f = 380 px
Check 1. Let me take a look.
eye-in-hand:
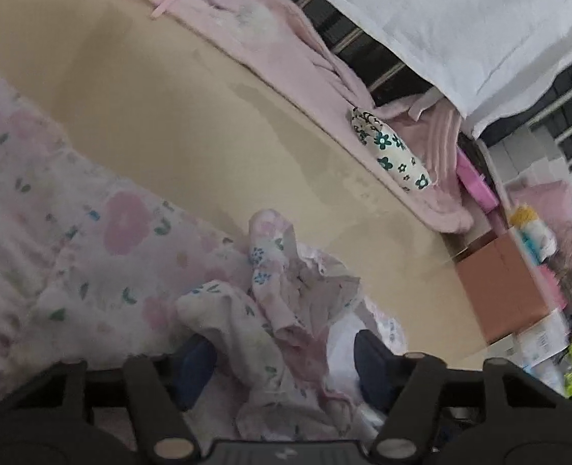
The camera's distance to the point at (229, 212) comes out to 25 centimetres.
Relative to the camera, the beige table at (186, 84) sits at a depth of 31 centimetres.
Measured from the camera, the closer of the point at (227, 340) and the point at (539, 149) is the point at (227, 340).
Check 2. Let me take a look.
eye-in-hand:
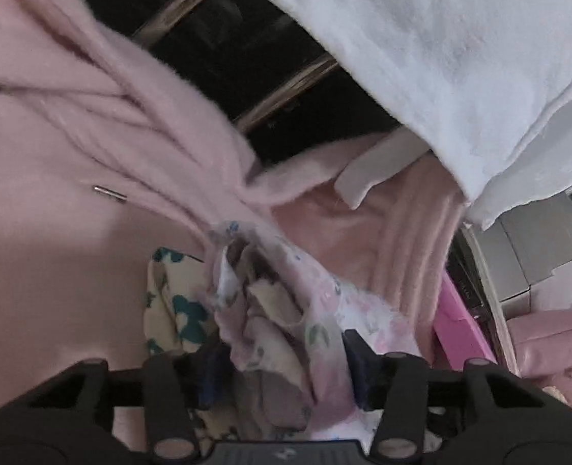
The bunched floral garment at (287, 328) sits 12 centimetres from the camera.
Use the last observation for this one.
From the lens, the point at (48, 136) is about 15 centimetres away.
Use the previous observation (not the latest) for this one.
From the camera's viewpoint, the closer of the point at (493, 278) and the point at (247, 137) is the point at (247, 137).
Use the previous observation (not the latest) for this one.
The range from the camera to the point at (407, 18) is 64 centimetres.
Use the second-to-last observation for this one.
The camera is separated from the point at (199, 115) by 29 centimetres.
